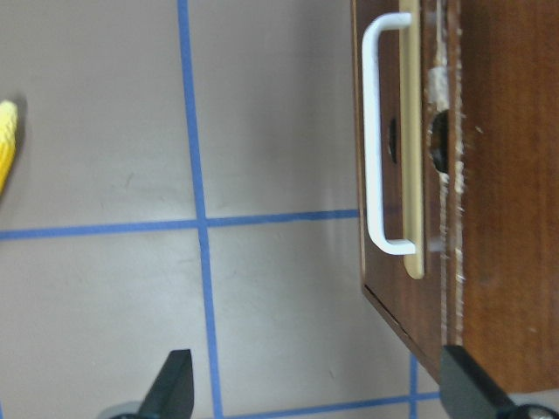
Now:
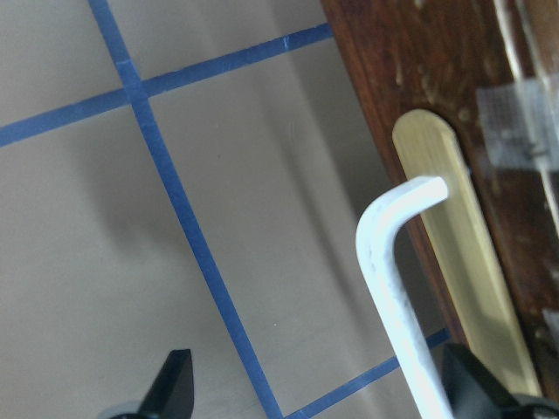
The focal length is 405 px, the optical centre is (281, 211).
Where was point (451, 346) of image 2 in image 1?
on the gripper
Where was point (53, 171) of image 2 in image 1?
[119, 61]
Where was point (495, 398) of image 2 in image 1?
on the gripper
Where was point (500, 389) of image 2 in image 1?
on the gripper
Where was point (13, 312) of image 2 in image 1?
[73, 143]
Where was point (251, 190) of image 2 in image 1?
[242, 110]
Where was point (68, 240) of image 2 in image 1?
[117, 108]
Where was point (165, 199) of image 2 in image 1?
[183, 99]
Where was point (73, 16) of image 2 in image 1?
out of view
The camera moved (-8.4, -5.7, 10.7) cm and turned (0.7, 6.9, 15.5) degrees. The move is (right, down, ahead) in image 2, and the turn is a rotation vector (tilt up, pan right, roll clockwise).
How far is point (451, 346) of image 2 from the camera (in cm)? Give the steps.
Same point in image 1: it moves with the camera, so can't triangulate
Estimated depth ≈ 14.1 cm
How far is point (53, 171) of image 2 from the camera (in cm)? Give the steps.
Same point in image 1: (119, 61)
Lens distortion: small
With the camera's turn undone = (119, 61) rotated by (-0.7, -6.9, -15.5) degrees = (24, 116)
Shift in y = 116 - 171 = -55 px
Pixels from centre = 116 - 211 = -95 px
Depth = (focal length · move down - pixels from centre · move ahead) / shift = (405 · (-5.7) - (-95) · 10.7) / (-55) = (-2308.5 - (-1016.5)) / (-55) = -1292 / (-55) = 23.5 cm
